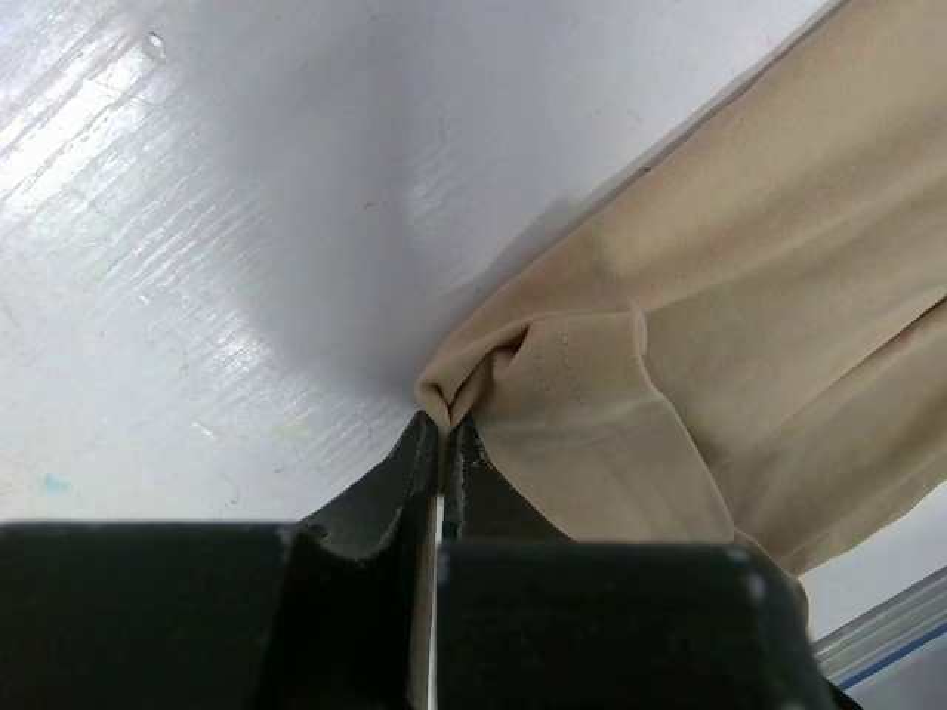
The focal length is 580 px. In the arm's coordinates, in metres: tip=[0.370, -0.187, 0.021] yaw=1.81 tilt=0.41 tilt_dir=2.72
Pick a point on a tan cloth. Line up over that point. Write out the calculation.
Tan cloth: pixel (715, 369)
Going straight down, the gripper lands at: (440, 406)
Offset right in the picture ≈ 0.083 m
Offset up in the picture ≈ 0.000 m
Picture right, in the arm's axes = (cos(yaw), sin(yaw)) = (cos(1.81), sin(1.81)) = (-0.237, 0.972)
Picture up, in the arm's axes = (-sin(yaw), cos(yaw)) = (-0.972, -0.237)
Move = offset right × picture right + offset up × picture up = 0.083 × (-0.237, 0.972) + 0.000 × (-0.972, -0.237) = (-0.020, 0.081) m
Target = tip + move = (0.370, -0.187) + (-0.020, 0.081) = (0.350, -0.106) m
Distance to move = √((-0.020)² + 0.081²) = 0.083 m
Already lined up (within 0.02 m)? 0.083 ≥ 0.02, so no
